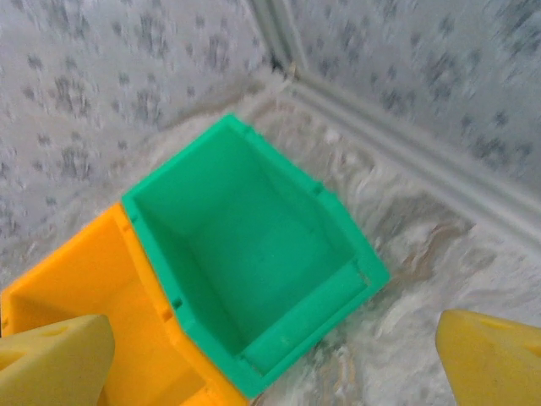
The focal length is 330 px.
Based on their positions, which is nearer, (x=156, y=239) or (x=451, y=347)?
(x=451, y=347)

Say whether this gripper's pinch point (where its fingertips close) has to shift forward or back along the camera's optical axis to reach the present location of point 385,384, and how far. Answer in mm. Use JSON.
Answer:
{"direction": "forward", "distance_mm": 117}

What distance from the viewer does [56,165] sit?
404 mm

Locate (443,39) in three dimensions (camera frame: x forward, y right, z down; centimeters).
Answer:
(25.0, 13.1, -12.6)

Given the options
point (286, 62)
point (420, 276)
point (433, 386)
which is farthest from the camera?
point (286, 62)

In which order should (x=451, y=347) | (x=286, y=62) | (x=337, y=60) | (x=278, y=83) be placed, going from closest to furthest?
1. (x=451, y=347)
2. (x=337, y=60)
3. (x=278, y=83)
4. (x=286, y=62)

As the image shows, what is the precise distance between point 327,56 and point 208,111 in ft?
0.546

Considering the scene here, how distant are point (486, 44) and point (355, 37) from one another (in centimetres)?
14.2

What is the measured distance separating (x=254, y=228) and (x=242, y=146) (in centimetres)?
7.6

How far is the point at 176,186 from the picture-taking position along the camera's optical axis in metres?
0.288

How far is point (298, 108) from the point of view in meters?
0.377

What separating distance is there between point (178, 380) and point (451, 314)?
236mm

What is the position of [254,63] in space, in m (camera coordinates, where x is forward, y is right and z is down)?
(0.472, -0.025, -0.200)

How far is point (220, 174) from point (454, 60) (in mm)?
214

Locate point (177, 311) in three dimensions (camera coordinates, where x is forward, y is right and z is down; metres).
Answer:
(0.197, -0.057, 0.065)

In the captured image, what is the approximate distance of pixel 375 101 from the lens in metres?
0.391

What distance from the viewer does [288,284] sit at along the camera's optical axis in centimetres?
26.8

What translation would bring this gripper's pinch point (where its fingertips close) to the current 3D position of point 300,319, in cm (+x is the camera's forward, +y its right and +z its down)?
(11.5, 1.7, 3.8)

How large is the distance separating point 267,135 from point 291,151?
0.042 metres

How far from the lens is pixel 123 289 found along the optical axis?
321 millimetres

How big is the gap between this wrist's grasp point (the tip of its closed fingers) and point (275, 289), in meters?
0.179

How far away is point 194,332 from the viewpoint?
0.629 ft

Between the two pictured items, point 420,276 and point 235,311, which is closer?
point 420,276

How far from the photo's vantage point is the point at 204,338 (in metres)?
0.193

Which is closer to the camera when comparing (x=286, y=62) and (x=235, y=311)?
(x=235, y=311)

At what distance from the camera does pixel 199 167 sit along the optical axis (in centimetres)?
28.9

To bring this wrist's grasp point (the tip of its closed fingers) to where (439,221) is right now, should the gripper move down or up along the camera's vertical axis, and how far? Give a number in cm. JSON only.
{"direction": "up", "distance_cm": 2.2}
